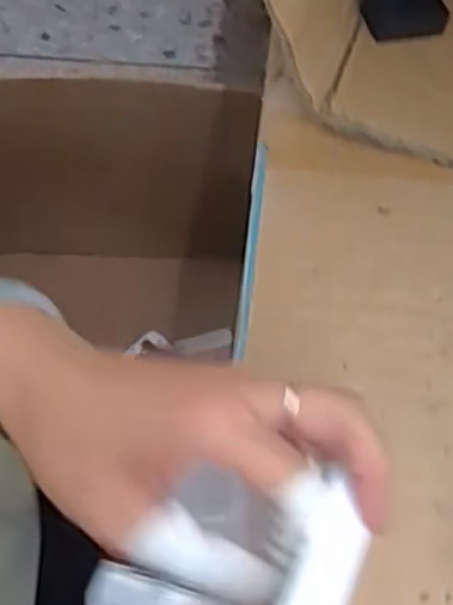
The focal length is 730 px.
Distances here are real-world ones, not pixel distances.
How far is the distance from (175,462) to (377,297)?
173 millimetres

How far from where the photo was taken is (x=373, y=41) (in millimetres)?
454

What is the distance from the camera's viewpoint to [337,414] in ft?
0.90

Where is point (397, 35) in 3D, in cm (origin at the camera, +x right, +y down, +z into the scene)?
(11.0, -17.1, 45.7)

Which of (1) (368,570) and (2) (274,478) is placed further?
(1) (368,570)

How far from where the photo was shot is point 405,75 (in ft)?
1.45

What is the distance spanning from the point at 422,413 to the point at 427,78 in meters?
0.21

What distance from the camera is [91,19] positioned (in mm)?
1530

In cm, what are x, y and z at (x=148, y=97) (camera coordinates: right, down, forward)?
(-9.2, -25.3, 91.8)

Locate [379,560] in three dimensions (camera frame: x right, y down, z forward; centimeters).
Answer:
(7.3, 12.1, 33.7)

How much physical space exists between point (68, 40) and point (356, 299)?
1305mm

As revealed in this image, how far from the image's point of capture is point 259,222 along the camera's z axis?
41.9 cm

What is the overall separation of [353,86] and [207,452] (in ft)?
0.88

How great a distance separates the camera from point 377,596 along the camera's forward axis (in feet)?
1.09

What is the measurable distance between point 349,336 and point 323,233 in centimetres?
6.4

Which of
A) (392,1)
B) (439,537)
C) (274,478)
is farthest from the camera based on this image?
(392,1)

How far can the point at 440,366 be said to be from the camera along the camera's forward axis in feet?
1.22

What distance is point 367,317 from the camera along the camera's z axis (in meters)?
0.39

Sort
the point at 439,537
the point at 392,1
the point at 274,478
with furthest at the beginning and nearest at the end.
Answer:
the point at 392,1 → the point at 439,537 → the point at 274,478

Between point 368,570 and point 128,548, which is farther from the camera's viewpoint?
point 368,570

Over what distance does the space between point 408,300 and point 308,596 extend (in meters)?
0.18

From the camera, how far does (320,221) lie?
41.3 cm
